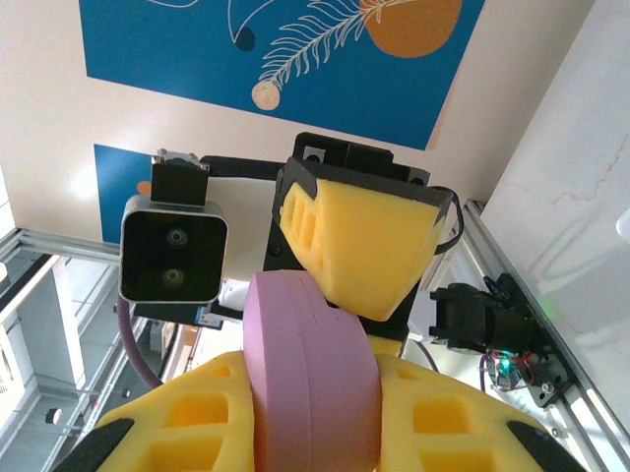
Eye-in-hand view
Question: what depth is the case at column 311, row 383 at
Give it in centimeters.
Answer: Looks like 7.1 centimeters.

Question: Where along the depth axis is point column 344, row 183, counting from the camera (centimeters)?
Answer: The camera is 10.4 centimeters from point column 344, row 183.

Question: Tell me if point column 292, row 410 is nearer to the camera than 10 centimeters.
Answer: Yep

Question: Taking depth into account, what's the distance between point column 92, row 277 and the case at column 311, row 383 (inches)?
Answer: 213.2 inches

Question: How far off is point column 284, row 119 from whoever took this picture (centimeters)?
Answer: The camera is 69.8 centimeters from point column 284, row 119.

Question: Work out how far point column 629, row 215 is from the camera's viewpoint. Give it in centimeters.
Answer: About 40.0 centimeters from the camera.

